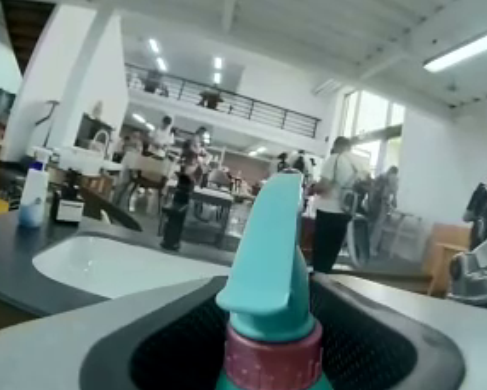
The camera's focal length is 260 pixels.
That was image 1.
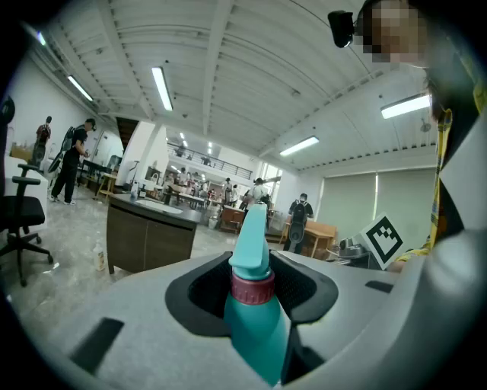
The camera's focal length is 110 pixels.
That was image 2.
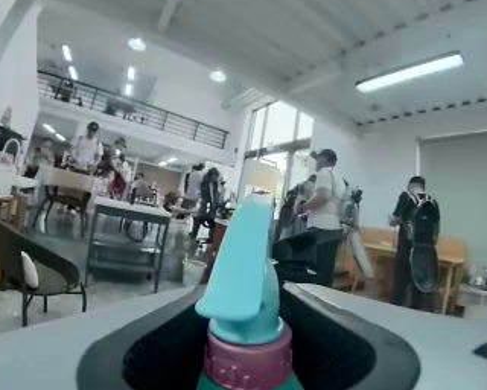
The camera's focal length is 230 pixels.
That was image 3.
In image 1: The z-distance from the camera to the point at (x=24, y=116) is nine feet.
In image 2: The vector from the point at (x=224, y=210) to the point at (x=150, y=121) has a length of thirteen feet.
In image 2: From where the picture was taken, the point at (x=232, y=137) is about eleven feet away.
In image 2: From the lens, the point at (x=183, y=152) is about seventeen feet away.
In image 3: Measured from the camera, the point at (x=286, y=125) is seventeen feet away.
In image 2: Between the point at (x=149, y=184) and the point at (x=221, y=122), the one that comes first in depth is the point at (x=149, y=184).
